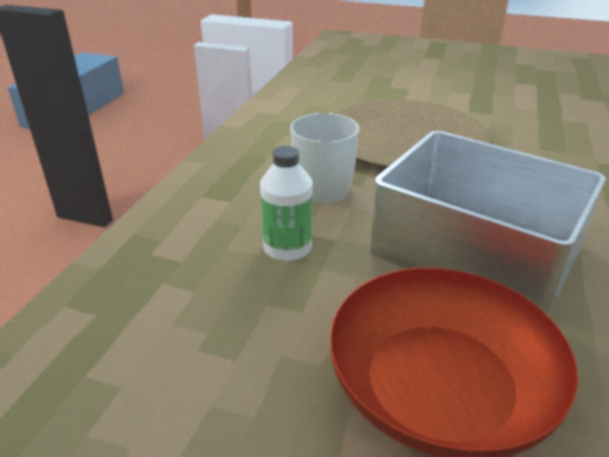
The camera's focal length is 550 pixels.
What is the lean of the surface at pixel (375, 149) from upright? 88°
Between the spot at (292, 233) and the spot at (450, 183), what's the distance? 25.4 cm
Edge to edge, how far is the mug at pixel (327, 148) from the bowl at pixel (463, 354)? 22.0 cm
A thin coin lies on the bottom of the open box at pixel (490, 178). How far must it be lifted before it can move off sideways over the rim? 9.7 cm
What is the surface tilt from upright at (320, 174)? 4°
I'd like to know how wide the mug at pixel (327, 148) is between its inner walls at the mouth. 9.1 cm
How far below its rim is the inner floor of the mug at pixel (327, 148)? 9.4 cm
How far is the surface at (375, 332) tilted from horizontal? 31°
